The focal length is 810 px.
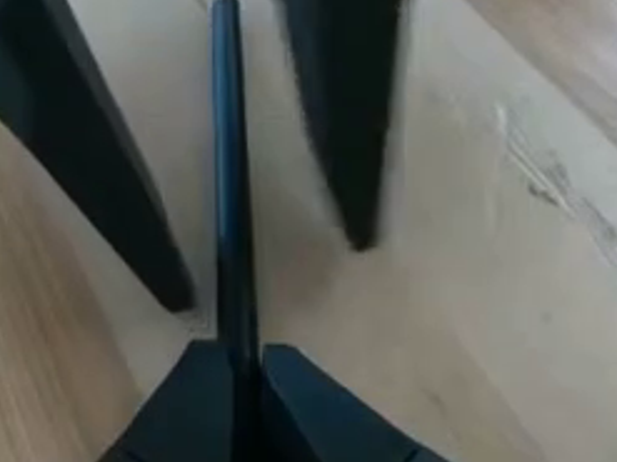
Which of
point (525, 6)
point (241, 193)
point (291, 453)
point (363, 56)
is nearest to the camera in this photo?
point (291, 453)

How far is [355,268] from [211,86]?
0.044 m

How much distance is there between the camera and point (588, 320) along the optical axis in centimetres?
12.5

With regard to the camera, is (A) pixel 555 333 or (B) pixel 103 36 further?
(B) pixel 103 36

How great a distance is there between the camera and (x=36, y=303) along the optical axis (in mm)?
120

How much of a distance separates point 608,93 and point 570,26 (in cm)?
1.7

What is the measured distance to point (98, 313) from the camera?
0.393ft

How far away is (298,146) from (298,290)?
28 mm

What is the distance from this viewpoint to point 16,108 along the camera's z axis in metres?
0.096

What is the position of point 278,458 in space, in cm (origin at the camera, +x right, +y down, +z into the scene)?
(-0.3, 2.4, 8.7)

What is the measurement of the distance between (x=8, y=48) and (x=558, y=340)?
0.280 feet

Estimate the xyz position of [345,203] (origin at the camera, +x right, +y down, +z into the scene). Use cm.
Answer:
(0.5, -0.4, 11.9)

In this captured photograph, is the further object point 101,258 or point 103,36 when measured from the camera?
point 103,36

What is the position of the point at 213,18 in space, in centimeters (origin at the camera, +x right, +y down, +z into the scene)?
(-1.8, -4.0, 15.2)

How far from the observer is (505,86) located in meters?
0.149

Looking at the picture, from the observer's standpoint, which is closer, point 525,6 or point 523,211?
point 523,211

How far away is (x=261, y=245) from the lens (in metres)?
0.128

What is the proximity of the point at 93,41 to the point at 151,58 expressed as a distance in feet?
0.041

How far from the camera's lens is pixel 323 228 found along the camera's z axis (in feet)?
0.428

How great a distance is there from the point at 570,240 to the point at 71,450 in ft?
0.267

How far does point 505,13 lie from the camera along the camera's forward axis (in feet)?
0.521

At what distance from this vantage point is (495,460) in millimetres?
113

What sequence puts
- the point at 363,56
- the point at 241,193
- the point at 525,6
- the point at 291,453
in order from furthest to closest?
the point at 525,6, the point at 241,193, the point at 363,56, the point at 291,453
